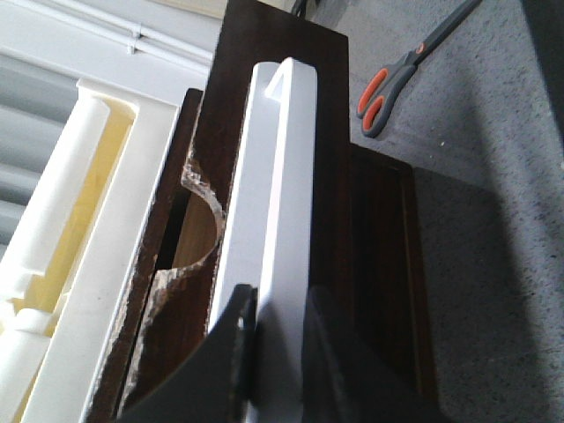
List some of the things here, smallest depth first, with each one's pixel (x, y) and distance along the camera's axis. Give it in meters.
1. white plastic frame: [63, 390]; 0.219 m
2. dark brown wooden box: [366, 248]; 0.325 m
3. scissors: [375, 104]; 0.487 m

